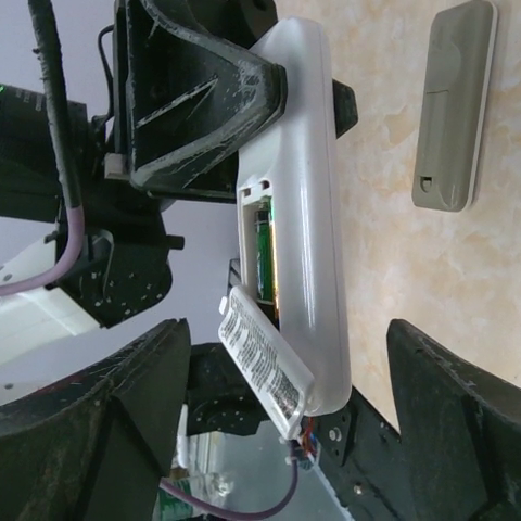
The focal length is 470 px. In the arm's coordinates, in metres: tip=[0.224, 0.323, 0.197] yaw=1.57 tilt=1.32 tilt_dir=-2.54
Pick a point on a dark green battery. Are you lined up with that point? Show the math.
Dark green battery: at (264, 214)
Going straight down, the gripper lands at: (292, 328)
Gap right in the image ≈ -0.017 m
Gap up in the image ≈ 0.038 m
Image right, in the arm's axes = (cos(yaw), sin(yaw)) = (cos(1.57), sin(1.57)) = (0.001, 1.000)
Image up, in the arm's axes = (-sin(yaw), cos(yaw)) = (-1.000, 0.001)
Move = gap right · image right + gap up · image up = -0.017 · (0.001, 1.000) + 0.038 · (-1.000, 0.001) = (-0.038, -0.017) m
Target = tip + move = (0.224, 0.323) + (-0.038, -0.017) = (0.186, 0.306) m
Length of the move = √((-0.038)² + (-0.017)²) = 0.042 m
Lined up (within 0.02 m)? 0.042 ≥ 0.02, so no
